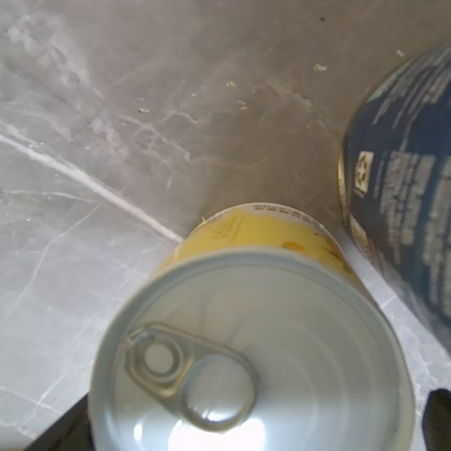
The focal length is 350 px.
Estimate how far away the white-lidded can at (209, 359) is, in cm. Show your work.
True span ≈ 7.1 cm
Edges: (96, 359), (404, 359)
Apparent span = 404 - 96 = 308 px
Distance = focal length * true span / apparent span = 350 * 7.1 / 308 = 8.1 cm
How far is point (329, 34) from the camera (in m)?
0.126
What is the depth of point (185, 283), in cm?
7.8
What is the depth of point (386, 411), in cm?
8.2
